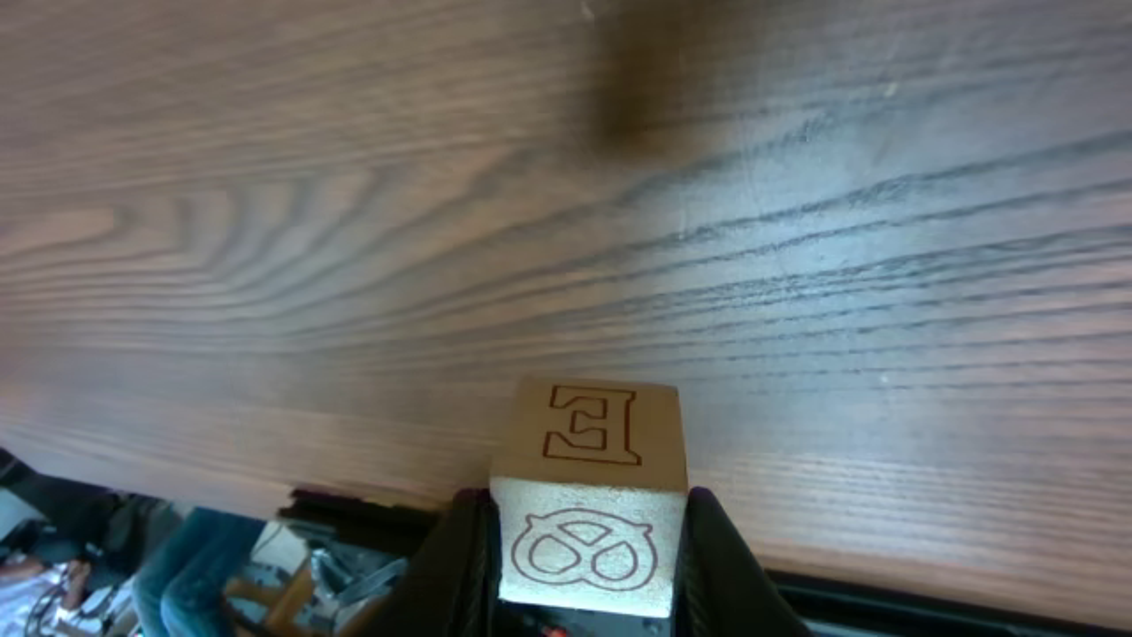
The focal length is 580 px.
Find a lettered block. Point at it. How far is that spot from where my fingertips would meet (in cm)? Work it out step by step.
Where the fingertips would meet: pixel (562, 523), depth ≈ 9.5 cm
Lettered block: pixel (591, 466), depth ≈ 8.8 cm
Forward = object depth − fingertip depth = 8.8 − 9.5 = -0.7 cm
Right of the fingertips ≈ 0.5 cm
Down from the fingertips ≈ -1.1 cm
Straight-line distance = √(forward² + right² + down²) = √((-0.7)² + 0.5² + (-1.1)²) = 1.4 cm
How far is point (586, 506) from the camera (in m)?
0.087
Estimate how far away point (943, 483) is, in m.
0.184
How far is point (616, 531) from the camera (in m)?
0.088
